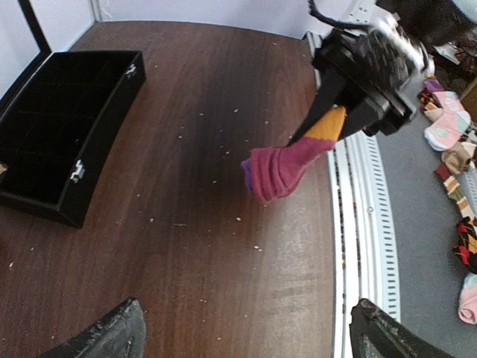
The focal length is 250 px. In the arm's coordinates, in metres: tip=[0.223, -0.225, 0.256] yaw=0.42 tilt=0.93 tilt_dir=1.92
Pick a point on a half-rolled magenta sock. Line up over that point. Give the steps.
Half-rolled magenta sock: at (273, 169)
Where the gripper would land: (227, 313)
Error right in the image ~ 0.029 m
Error up in the image ~ 0.117 m
Image right, in the arm's axes = (cos(yaw), sin(yaw)) = (cos(0.42), sin(0.42)) = (0.913, 0.408)
Image up, in the arm's axes = (-sin(yaw), cos(yaw)) = (-0.408, 0.913)
Move = error right * image right + error up * image up = 0.029 * (0.913, 0.408) + 0.117 * (-0.408, 0.913) = (-0.021, 0.119) m
Goal = tip + move = (0.223, -0.225) + (-0.021, 0.119) = (0.202, -0.106) m
Length of the move = sqrt((-0.021)**2 + 0.119**2) = 0.121 m
Lined up before moving (within 0.02 m)? 0.121 >= 0.02, so no
